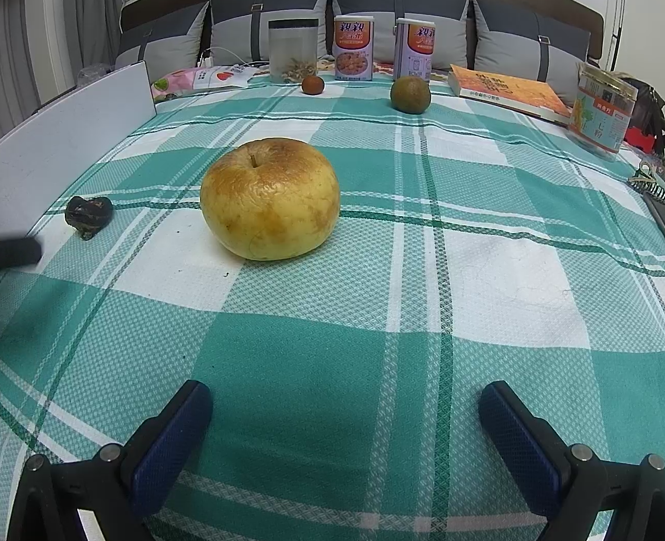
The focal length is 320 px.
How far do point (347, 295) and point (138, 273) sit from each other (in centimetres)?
11.8

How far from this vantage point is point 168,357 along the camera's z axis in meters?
0.119

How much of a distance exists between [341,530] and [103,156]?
1.471 ft

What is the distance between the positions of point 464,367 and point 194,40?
1.677m

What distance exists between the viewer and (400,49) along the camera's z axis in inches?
16.46

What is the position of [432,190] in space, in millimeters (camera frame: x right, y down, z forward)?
(67, -55, 204)

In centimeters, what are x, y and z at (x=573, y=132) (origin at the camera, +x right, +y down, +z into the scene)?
(34.6, -21.0, 32.9)

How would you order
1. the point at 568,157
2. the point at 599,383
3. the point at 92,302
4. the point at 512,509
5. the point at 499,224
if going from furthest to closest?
the point at 568,157 → the point at 499,224 → the point at 92,302 → the point at 599,383 → the point at 512,509

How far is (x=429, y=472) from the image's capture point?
0.281ft

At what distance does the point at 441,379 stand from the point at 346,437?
42mm

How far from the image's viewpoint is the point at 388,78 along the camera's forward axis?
1.590 ft

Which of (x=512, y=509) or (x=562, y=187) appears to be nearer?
(x=512, y=509)

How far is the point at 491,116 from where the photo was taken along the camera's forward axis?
0.352 meters

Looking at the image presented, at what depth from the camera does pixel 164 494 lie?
6.0cm

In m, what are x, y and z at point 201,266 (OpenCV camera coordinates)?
(-0.069, -0.003, 0.157)

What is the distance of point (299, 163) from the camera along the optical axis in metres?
0.132

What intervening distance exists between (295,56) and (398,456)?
55.6 centimetres

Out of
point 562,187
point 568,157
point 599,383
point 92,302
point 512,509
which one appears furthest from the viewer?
point 568,157

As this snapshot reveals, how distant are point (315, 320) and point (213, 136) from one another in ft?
0.843

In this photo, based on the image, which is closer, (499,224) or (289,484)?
(289,484)

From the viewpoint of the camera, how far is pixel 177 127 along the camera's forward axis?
0.337 m

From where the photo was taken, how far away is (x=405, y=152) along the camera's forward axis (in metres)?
0.246

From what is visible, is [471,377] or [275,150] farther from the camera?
[275,150]
